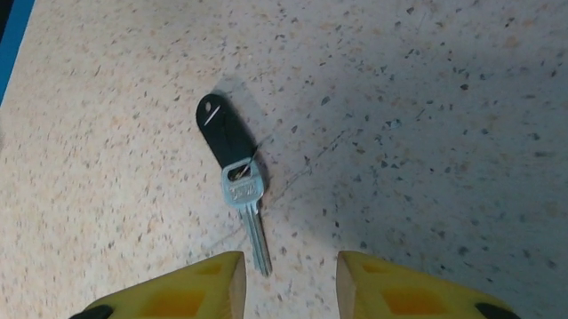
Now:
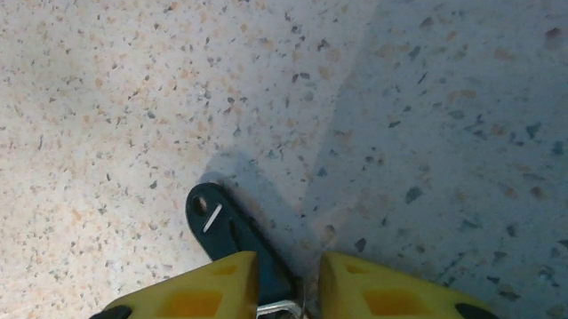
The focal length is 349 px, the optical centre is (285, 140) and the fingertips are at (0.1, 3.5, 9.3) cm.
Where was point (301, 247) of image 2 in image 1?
[261, 132]
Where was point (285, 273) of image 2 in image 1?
[249, 146]
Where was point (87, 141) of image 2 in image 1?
[135, 70]
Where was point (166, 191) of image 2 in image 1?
[184, 102]
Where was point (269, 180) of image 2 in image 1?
[251, 94]
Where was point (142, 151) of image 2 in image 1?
[174, 77]
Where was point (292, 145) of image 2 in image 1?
[268, 74]
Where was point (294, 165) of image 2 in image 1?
[267, 86]
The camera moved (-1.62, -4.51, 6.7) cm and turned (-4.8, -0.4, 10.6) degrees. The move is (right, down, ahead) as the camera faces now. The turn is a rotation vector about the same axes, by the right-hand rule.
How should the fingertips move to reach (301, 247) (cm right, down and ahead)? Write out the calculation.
Same point in image 1: (261, 132)
Lens distortion: small
With the camera's turn undone = (261, 132) rotated by (4.8, 0.4, -10.6) degrees = (260, 107)
Parallax in y = 107 − 247 = -140 px
Pixels from centre = 107 − 140 = -33 px
Depth = (focal length × move down − pixels from centre × move ahead) ÷ parallax = (349 × (-4.51) − (-33) × 6.7) ÷ (-140) = (-1573.99 − (-221.1)) ÷ (-140) = -1352.89 ÷ (-140) = 9.7 cm
Right of the camera = (x − centre x) × depth ÷ focal length = (301 − 285) × 9.7 ÷ 349 = 0.4 cm
Down from the camera = (y − centre y) × depth ÷ focal length = (247 − 140) × 9.7 ÷ 349 = 3.0 cm
From the fingertips = (right, down, depth) − fingertips = (0.4, 3.0, 9.7) − (0.1, 3.5, 9.3) = (0.3, -0.5, 0.4) cm
Between the fingers? maybe
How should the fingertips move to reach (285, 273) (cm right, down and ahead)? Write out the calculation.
Same point in image 1: (249, 146)
Lens distortion: small
With the camera's turn undone = (249, 146) rotated by (4.8, 0.4, -10.6) degrees = (250, 123)
Parallax in y = 123 − 273 = -150 px
Pixels from centre = 123 − 140 = -17 px
Depth = (focal length × move down − pixels from centre × move ahead) ÷ parallax = (349 × (-4.51) − (-17) × 6.7) ÷ (-150) = (-1573.99 − (-113.9)) ÷ (-150) = -1460.09 ÷ (-150) = 9.7 cm
Right of the camera = (x − centre x) × depth ÷ focal length = (285 − 285) × 9.7 ÷ 349 = 0.0 cm
Down from the camera = (y − centre y) × depth ÷ focal length = (273 − 140) × 9.7 ÷ 349 = 3.7 cm
From the fingertips = (right, down, depth) − fingertips = (0.0, 3.7, 9.7) − (0.1, 3.5, 9.3) = (-0.1, 0.2, 0.4) cm
Between the fingers? yes
